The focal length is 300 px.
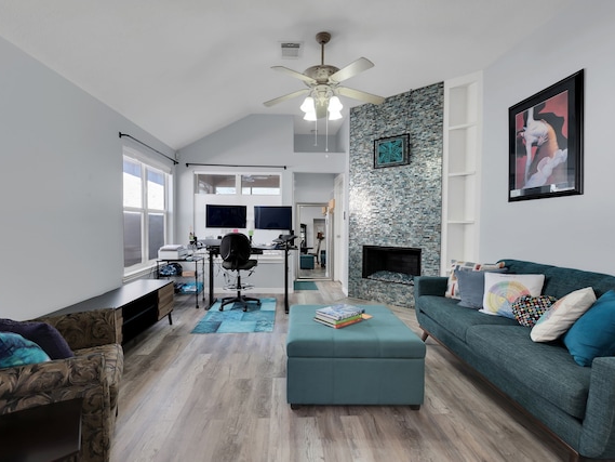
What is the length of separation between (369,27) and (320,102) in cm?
80

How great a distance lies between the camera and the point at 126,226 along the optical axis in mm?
3899

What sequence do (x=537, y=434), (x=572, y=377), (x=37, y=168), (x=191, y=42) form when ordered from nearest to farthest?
(x=572, y=377) → (x=537, y=434) → (x=37, y=168) → (x=191, y=42)

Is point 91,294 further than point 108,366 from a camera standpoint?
Yes

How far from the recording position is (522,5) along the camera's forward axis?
8.18 feet

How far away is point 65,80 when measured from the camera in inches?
94.4

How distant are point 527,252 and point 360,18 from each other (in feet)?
8.48

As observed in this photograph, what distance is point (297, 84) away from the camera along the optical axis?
4.01 metres

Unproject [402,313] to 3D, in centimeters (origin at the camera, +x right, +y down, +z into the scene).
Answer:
(128, 111, 411)

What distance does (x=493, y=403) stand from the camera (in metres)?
2.07

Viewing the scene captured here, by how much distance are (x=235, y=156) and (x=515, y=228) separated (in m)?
4.12

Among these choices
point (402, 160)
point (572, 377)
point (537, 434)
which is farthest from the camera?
point (402, 160)

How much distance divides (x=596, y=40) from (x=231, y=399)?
3595 mm

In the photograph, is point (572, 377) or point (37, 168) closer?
point (572, 377)

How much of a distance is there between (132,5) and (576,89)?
331cm

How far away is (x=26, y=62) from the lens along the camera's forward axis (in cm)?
202

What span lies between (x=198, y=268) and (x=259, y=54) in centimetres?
336

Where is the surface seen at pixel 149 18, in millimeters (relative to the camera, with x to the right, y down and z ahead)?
(-1192, -1596, 2224)

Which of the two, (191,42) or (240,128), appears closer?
(191,42)

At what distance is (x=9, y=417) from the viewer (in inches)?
39.6

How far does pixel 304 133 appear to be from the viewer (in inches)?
243

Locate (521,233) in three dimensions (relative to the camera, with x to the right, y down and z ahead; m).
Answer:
(2.04, 0.02, 2.94)

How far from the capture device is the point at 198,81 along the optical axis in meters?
3.35
